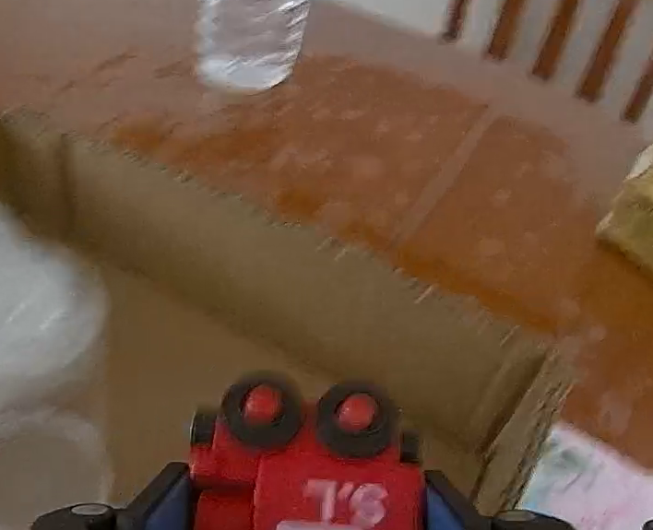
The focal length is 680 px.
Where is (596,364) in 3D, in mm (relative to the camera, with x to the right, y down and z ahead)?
(133, 47, 317)

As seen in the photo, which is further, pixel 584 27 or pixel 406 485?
pixel 584 27

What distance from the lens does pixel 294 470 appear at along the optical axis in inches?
4.84

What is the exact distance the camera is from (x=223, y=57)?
0.42 m

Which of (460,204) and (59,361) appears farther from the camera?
(460,204)

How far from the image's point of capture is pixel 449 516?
0.359 ft

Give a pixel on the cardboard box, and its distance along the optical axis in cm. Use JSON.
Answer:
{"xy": [294, 264], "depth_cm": 24.8}

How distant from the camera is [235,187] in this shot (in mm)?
365

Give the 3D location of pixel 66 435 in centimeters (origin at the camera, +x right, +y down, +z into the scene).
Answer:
(-9.2, 6.0, 22.7)

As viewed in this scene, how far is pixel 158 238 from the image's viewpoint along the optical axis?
27.3 cm

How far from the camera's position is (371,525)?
11.9cm

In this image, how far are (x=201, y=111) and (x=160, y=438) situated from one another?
0.757ft

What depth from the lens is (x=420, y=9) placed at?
118.7 centimetres

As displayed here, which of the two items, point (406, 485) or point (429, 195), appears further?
point (429, 195)

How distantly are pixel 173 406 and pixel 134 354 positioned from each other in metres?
0.03

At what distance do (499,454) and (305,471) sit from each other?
116 mm

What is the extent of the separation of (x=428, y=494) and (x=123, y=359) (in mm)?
174

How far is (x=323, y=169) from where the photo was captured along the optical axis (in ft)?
1.27
